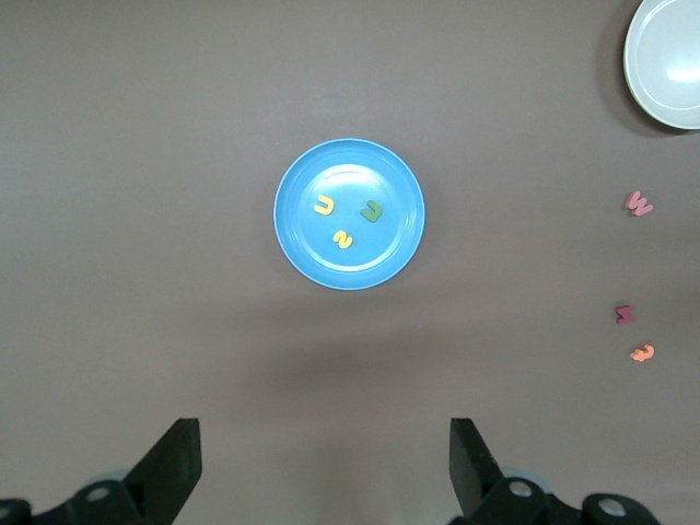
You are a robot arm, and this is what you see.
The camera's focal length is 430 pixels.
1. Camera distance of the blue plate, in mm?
approximately 571 mm
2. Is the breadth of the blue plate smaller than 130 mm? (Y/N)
N
